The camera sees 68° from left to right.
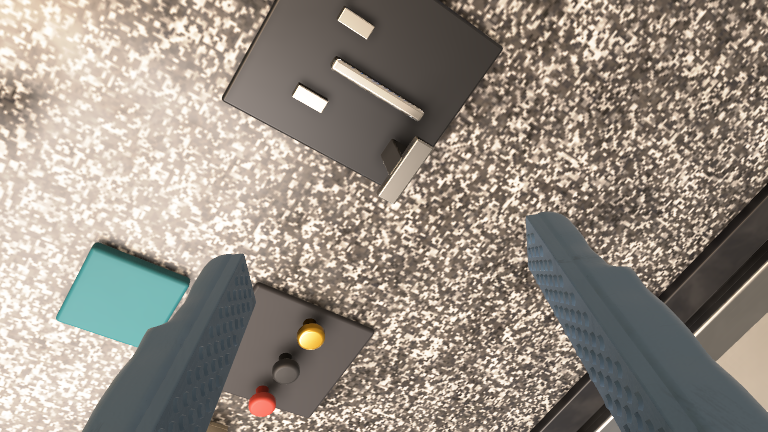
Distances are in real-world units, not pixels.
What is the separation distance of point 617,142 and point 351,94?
26.8 centimetres

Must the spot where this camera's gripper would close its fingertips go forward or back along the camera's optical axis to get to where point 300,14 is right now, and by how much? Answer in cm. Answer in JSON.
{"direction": "forward", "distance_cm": 27.4}

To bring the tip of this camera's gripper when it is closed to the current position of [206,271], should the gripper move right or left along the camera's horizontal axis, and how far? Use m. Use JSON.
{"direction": "left", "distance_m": 0.049}

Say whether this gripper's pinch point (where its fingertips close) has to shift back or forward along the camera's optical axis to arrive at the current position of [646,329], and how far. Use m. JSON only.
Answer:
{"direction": "back", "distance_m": 0.064}

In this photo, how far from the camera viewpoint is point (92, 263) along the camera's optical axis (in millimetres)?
504

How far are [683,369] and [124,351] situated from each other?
579 millimetres

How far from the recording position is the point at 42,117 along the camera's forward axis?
451 millimetres

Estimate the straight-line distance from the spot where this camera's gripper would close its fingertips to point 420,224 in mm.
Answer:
396

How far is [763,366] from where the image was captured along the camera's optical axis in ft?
5.527

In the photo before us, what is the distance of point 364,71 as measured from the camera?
47.2 centimetres

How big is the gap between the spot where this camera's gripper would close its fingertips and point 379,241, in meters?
0.396

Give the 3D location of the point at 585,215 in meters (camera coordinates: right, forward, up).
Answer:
(0.208, 0.593, 0.001)

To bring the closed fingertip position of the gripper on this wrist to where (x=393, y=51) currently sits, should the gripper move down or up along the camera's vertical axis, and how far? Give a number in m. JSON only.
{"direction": "up", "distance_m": 0.147}

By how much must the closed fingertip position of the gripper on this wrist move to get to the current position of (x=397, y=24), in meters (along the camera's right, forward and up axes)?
(0.010, 0.291, 0.166)

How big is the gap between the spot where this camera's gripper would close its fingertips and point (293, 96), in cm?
32.4

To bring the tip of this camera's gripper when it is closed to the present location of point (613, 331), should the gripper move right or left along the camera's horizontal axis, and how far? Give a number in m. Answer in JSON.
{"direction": "right", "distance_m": 0.041}

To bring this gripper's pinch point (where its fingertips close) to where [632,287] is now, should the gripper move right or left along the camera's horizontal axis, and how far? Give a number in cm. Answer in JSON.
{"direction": "right", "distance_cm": 5.0}

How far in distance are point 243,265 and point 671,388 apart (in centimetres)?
11.2

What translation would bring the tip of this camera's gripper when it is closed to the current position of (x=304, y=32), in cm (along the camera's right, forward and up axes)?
(-6.3, 28.1, 15.6)

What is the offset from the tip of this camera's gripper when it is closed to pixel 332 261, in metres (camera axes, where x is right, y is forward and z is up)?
(-0.052, 0.397, -0.032)
